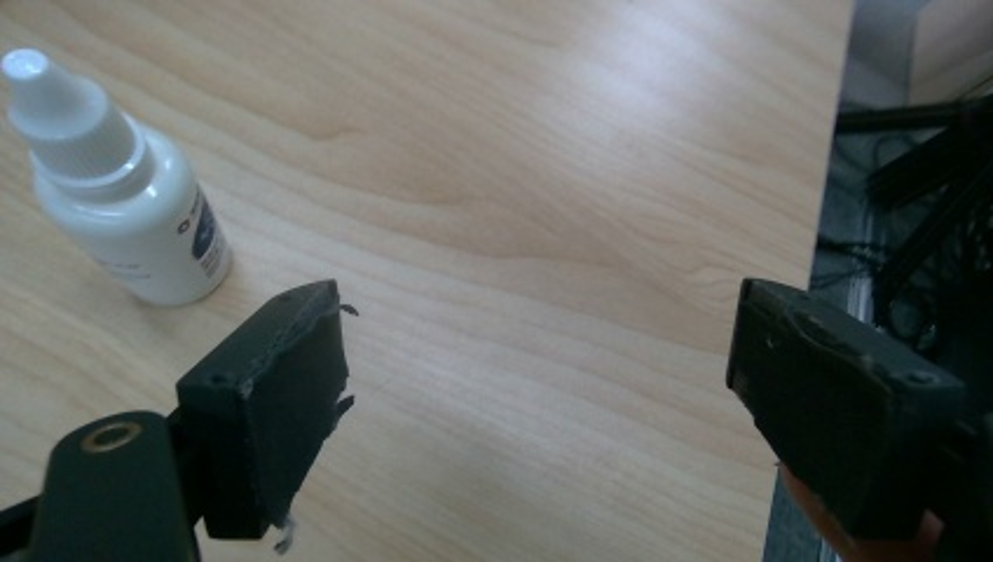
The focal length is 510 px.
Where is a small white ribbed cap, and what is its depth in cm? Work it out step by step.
Position in the image: (80, 134)
Endpoints: (31, 148), (98, 86)
Apparent size = √((98 − 31)² + (148 − 86)²) = 91 px
Actual size ≈ 1.6 cm
Depth = focal length × actual size ÷ apparent size = 510 × 1.6 ÷ 91 = 9.0 cm
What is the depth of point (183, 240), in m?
0.127
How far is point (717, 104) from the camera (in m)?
0.251
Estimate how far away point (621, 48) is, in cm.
24.8
